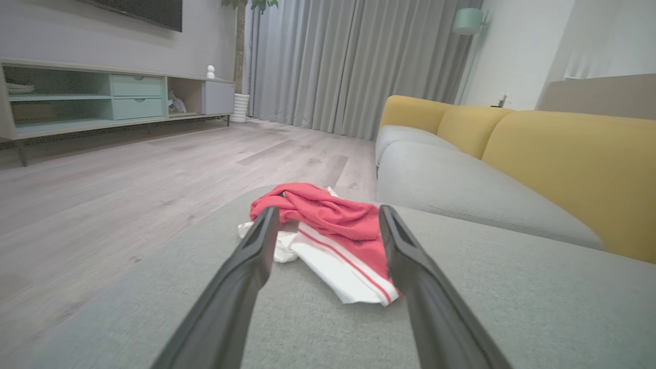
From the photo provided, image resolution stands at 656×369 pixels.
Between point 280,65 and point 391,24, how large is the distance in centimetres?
158.0

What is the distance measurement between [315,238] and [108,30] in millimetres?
2435

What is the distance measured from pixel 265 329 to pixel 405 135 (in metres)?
1.886

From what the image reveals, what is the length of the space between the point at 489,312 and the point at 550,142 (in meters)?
1.113

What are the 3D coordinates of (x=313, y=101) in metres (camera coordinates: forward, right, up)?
(3.655, -0.216, 1.381)

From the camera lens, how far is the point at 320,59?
11.314ft

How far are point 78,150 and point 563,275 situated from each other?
225.9 cm

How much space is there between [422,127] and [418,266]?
9.596ft

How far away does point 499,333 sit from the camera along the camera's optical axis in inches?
9.26

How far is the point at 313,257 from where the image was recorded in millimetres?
276

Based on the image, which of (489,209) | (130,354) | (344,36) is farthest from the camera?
(344,36)

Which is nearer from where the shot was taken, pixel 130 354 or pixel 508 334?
pixel 130 354

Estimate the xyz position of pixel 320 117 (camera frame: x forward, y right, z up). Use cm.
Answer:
(371.7, -12.0, 116.6)

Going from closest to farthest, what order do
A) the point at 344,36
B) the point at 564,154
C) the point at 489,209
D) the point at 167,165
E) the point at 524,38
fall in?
1. the point at 489,209
2. the point at 564,154
3. the point at 167,165
4. the point at 524,38
5. the point at 344,36

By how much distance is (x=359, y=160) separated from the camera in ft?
7.926

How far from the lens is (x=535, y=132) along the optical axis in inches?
44.28

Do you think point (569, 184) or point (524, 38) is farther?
point (524, 38)

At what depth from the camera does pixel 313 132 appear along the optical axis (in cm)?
348.1

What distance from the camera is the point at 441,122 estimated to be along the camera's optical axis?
2.604m

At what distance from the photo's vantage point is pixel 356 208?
332mm

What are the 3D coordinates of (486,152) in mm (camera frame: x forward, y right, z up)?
(1538, 977, 268)

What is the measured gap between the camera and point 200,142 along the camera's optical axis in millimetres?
2073

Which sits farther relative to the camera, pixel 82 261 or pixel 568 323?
pixel 82 261
